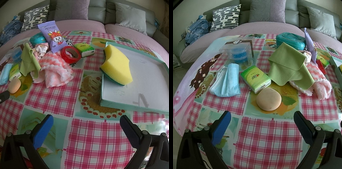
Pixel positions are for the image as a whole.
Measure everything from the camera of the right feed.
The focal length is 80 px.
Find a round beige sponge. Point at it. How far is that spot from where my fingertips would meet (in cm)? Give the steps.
Where the fingertips would meet: at (261, 110), depth ≈ 13.1 cm
Round beige sponge: at (268, 99), depth ≈ 15.6 cm
Forward = object depth − fingertip depth = 15.6 − 13.1 = 2.5 cm
Right of the fingertips ≈ 1.4 cm
Down from the fingertips ≈ -1.6 cm
Distance = √(forward² + right² + down²) = √(2.5² + 1.4² + (-1.6)²) = 3.3 cm
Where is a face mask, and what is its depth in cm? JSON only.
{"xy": [227, 80], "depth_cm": 17.4}
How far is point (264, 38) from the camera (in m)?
0.35
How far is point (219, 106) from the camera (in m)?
0.17
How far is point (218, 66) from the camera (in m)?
0.25
